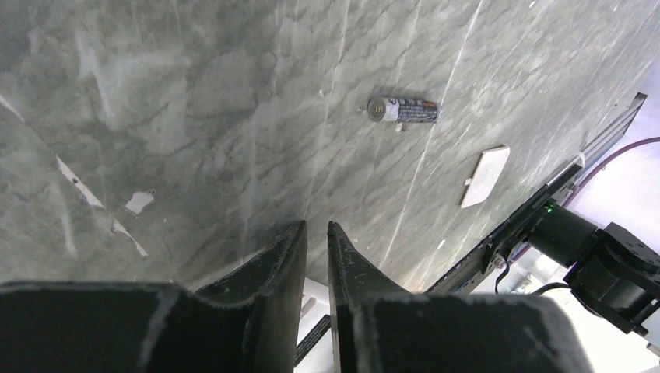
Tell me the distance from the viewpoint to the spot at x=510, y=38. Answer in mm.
176 millimeters
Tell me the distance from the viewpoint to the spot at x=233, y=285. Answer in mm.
77 millimeters
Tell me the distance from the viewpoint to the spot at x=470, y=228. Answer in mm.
313 millimeters
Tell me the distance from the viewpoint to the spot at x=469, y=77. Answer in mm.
172 millimeters
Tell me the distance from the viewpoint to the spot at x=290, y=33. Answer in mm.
99 millimeters
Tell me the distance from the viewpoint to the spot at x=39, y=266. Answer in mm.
90 millimeters
